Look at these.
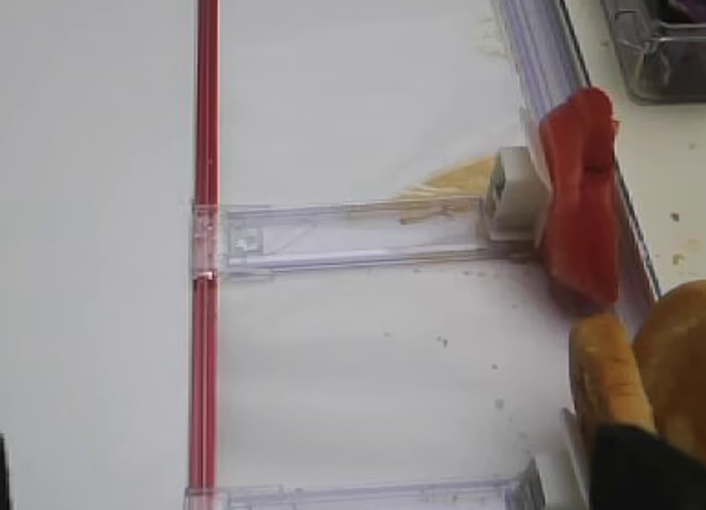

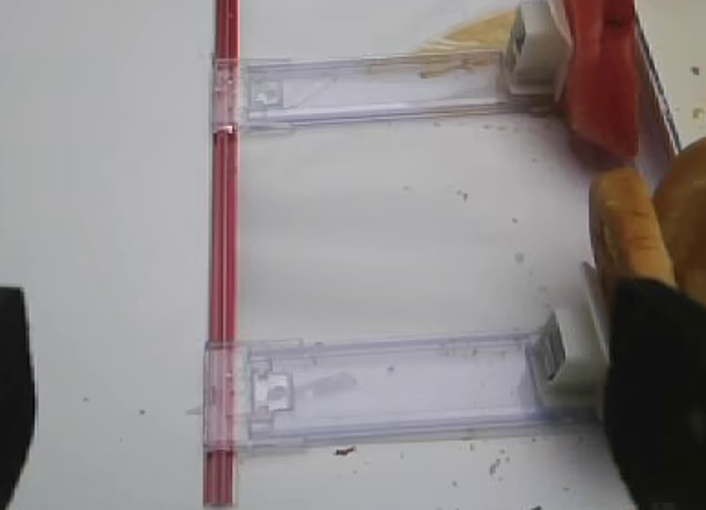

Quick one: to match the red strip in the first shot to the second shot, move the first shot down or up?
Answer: Up.
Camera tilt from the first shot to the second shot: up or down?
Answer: Down.
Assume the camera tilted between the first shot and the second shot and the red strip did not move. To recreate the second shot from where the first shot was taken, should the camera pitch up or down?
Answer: Down.
